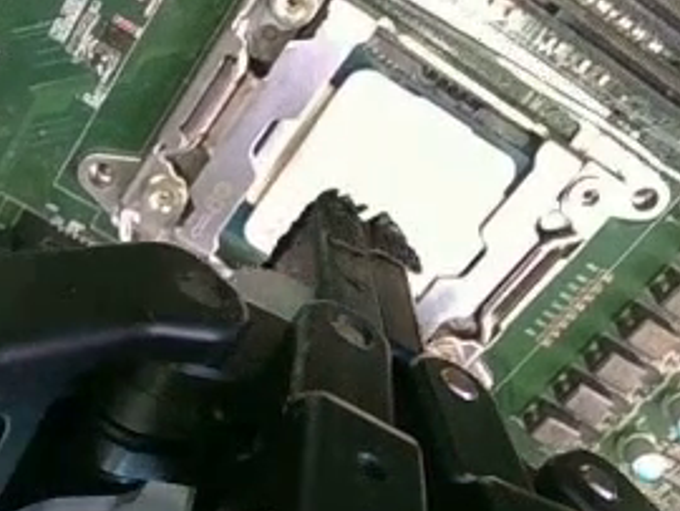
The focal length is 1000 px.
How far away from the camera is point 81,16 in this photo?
18.4cm

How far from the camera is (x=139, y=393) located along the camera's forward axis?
0.104 m

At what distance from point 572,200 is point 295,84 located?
59 mm

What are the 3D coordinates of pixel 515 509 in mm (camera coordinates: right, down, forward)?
(17, 25, 98)

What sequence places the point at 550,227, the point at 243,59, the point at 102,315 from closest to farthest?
the point at 102,315 → the point at 243,59 → the point at 550,227

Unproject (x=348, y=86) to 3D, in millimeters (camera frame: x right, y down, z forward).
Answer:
(1, -30, 184)

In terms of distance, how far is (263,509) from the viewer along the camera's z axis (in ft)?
0.295

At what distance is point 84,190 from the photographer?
0.660ft

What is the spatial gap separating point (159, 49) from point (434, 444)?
10.7 centimetres

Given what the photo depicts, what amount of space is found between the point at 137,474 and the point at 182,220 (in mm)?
98

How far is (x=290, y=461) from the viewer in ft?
0.294

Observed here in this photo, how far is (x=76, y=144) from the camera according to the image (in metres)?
0.196

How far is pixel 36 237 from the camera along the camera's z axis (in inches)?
7.90

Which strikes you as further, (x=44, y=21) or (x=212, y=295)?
(x=44, y=21)

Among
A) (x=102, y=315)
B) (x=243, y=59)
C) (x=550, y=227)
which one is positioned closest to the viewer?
(x=102, y=315)

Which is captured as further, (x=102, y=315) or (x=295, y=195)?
(x=295, y=195)

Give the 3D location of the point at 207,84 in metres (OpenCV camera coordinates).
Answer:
(-0.025, -0.031, 0.185)

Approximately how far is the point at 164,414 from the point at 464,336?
0.391ft

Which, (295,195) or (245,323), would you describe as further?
(295,195)

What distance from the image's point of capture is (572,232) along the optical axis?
20.5 centimetres

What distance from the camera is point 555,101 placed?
195 millimetres

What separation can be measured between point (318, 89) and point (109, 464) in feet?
0.324

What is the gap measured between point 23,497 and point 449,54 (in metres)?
0.121
